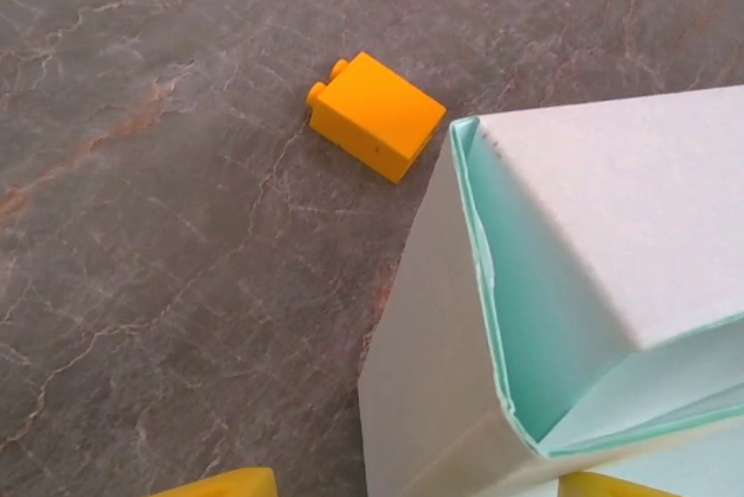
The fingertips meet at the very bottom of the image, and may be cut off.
Seen from the wrist camera, the little orange block at 369,109 is offset from the fingertips by 0.02 m to the left.
Aiming the tool tip at the paper box at 613,265 without moving forward requires 0.02 m to the right and 0.05 m up.
Along where the gripper points, the separation between its tips and the little orange block at 369,109 is 0.13 m.
